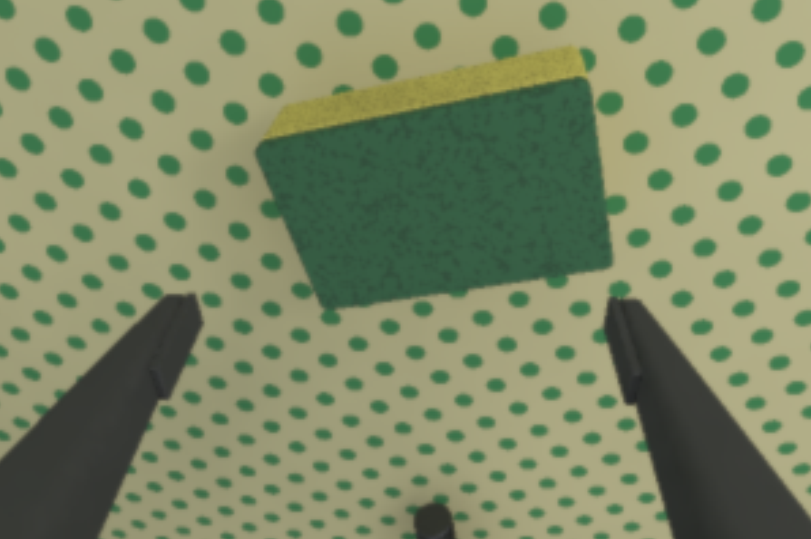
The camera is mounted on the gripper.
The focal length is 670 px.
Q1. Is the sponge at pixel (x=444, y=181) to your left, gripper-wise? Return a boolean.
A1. False

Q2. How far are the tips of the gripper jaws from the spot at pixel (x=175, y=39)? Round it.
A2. Approx. 0.12 m

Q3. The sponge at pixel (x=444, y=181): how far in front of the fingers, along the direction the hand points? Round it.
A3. Approx. 0.05 m

